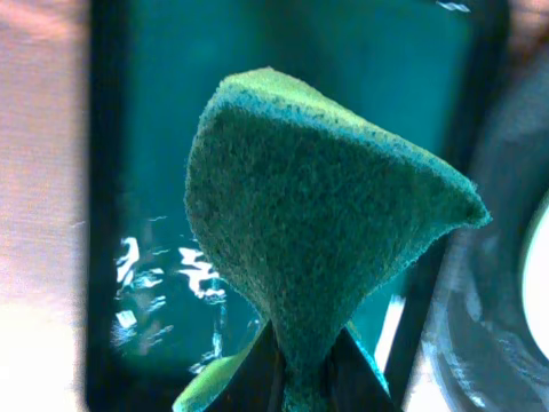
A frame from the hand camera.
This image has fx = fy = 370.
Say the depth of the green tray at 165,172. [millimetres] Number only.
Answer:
217
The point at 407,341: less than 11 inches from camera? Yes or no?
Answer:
Yes
